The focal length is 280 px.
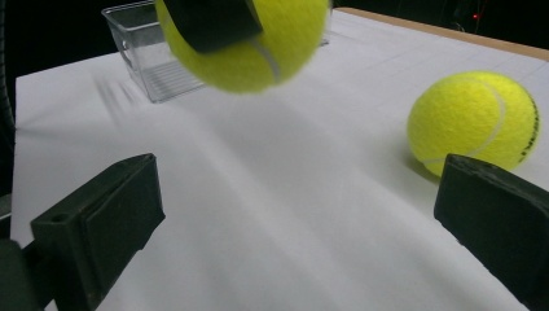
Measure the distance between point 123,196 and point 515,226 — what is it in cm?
9.5

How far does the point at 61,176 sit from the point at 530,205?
256 mm

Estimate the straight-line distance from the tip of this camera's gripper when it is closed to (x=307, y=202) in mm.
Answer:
68

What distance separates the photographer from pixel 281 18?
0.091 meters

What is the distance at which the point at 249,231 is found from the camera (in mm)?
162

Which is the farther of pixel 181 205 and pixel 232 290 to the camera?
pixel 181 205

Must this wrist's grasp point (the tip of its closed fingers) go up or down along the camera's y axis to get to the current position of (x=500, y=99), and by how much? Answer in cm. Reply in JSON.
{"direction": "up", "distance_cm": 3.5}

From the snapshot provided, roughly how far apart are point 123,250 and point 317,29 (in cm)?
9.1

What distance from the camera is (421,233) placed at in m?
0.155

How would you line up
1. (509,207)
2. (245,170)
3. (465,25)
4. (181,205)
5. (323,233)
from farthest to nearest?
(465,25), (245,170), (181,205), (323,233), (509,207)

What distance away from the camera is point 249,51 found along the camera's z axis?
0.096 m

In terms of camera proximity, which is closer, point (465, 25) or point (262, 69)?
point (262, 69)

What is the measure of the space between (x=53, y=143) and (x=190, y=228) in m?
0.164

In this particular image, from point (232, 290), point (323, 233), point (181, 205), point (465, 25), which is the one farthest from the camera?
point (465, 25)

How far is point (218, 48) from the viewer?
0.092 meters

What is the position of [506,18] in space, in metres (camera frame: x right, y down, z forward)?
(1.097, -0.642, 1.318)

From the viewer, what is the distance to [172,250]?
155 mm

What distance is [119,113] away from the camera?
0.268 meters

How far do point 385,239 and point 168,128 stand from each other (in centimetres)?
19.0

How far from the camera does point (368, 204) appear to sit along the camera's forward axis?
173 mm

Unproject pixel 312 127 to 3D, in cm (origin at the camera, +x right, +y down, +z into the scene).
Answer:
(3.2, -2.3, 23.5)

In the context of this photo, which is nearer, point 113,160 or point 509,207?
point 509,207

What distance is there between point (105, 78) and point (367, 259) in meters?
0.340

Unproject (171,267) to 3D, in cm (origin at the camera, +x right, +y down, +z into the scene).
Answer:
(-5.4, 5.9, 14.7)

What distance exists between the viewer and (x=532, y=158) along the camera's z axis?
0.640 ft

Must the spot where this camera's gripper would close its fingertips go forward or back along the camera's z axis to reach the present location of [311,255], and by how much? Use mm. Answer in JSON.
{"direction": "forward", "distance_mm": 36}

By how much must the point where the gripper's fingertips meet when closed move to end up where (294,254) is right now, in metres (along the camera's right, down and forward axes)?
(0.002, 0.046, 0.037)
